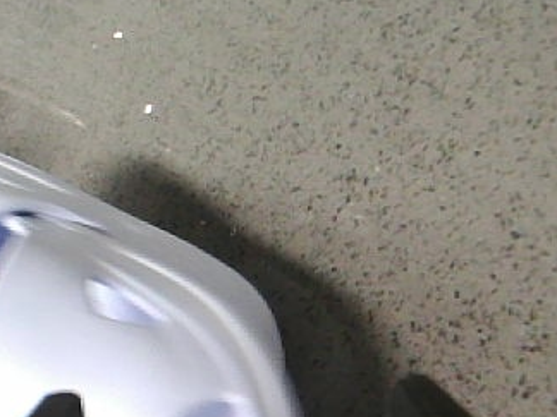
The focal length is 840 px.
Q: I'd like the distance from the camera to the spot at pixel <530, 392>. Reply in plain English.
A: Roughly 9.5 inches.
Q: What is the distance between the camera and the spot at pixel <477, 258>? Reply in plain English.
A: I'd estimate 10.6 inches.
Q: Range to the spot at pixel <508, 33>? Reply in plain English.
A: 11.5 inches.
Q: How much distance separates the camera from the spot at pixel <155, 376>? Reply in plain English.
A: Maybe 9.4 inches.
